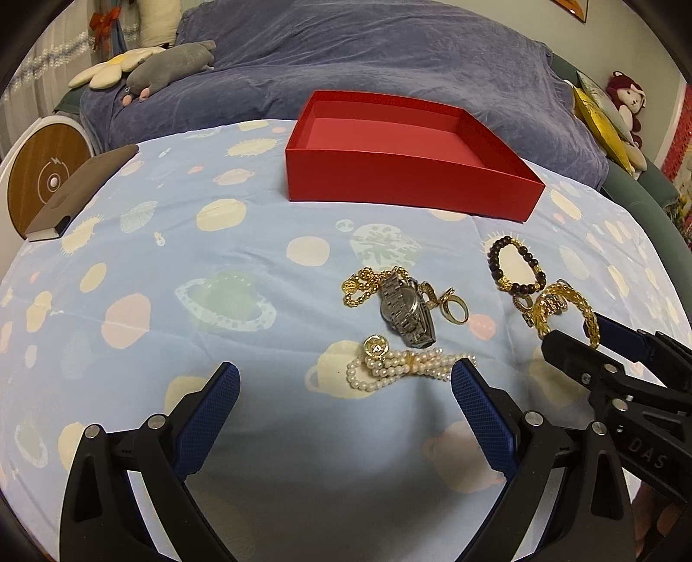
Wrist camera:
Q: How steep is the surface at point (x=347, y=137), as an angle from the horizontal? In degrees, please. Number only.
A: 1
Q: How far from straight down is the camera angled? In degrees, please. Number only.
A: 38
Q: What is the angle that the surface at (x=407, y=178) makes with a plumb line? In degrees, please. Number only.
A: 1
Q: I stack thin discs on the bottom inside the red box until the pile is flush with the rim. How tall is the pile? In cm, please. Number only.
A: 4.8
